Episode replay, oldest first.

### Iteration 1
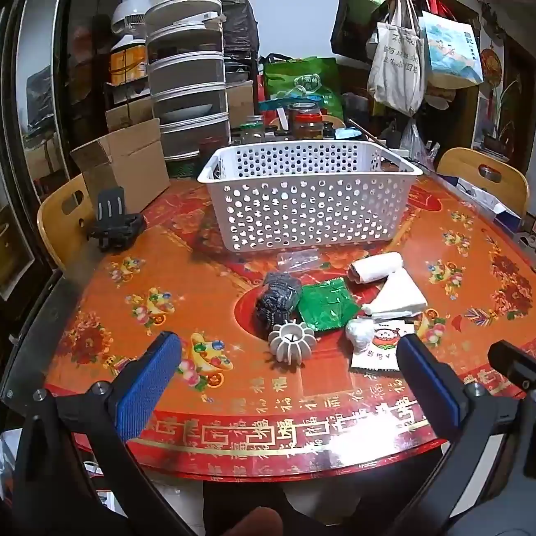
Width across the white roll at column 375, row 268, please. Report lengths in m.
Around 0.033m
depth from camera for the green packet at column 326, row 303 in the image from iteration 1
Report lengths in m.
Around 0.279m

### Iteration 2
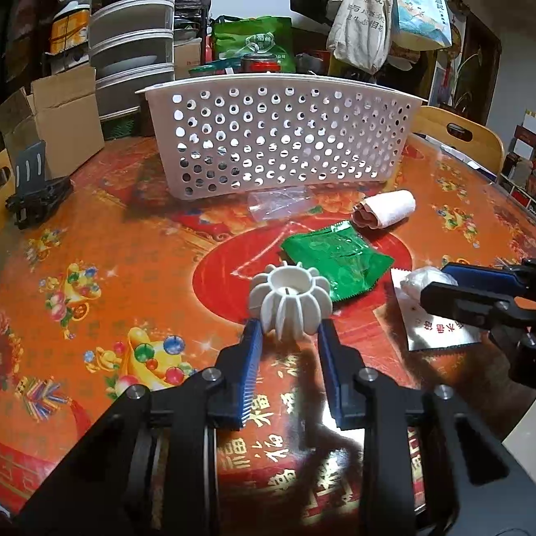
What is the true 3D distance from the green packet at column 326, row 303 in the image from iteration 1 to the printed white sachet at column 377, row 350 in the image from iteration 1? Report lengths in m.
Around 0.078m
